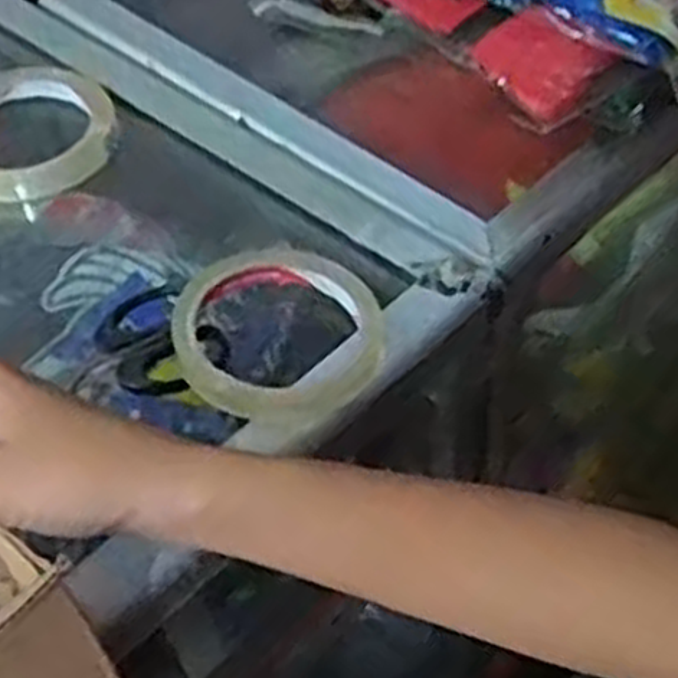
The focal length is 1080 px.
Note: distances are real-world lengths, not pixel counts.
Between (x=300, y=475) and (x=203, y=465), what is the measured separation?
3.3 centimetres

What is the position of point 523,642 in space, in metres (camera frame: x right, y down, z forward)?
(0.070, 0.116, 0.397)

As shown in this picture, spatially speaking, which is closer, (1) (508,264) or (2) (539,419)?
(1) (508,264)

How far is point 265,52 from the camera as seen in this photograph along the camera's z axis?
767 millimetres

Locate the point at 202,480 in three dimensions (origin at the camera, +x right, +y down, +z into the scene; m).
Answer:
(-0.047, 0.049, 0.375)

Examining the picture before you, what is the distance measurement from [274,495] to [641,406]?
3.633 ft

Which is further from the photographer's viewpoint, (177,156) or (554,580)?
(177,156)

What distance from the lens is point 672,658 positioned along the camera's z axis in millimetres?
384

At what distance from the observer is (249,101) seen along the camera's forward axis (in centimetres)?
67.8

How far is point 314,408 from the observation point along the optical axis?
19.29 inches

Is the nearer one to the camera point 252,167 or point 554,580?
point 554,580

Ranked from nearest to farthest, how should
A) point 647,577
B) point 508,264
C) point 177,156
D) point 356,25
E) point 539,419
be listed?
point 647,577
point 508,264
point 177,156
point 356,25
point 539,419

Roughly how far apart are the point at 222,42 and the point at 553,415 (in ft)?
2.597

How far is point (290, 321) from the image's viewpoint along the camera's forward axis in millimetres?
613

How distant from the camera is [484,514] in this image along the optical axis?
38.9 centimetres

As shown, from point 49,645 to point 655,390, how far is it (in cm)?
113.9

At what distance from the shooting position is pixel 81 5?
29.36 inches

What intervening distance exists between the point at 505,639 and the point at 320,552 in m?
0.081

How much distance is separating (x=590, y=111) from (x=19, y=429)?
0.379 metres

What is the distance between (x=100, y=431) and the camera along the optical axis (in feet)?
1.237

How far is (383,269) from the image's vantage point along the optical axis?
55.6 cm

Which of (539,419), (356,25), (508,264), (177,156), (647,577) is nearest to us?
(647,577)

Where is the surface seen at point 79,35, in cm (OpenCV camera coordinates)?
(-15.6, -18.3, 71.2)
